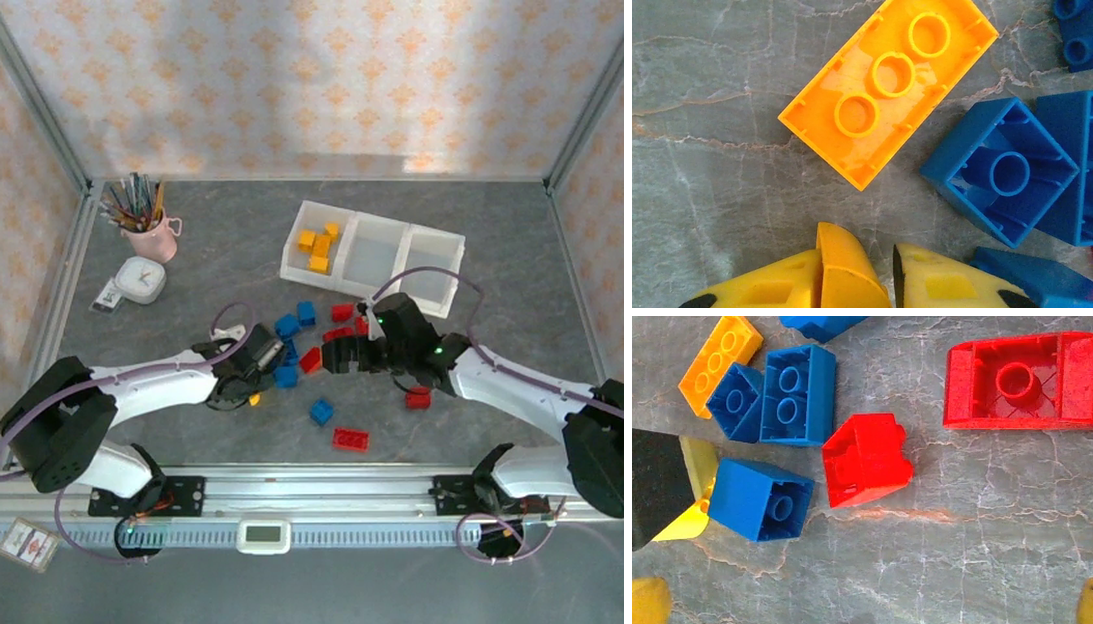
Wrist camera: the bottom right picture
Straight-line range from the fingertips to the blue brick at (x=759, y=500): 11.1 centimeters.
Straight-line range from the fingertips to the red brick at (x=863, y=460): 7.3 centimeters.
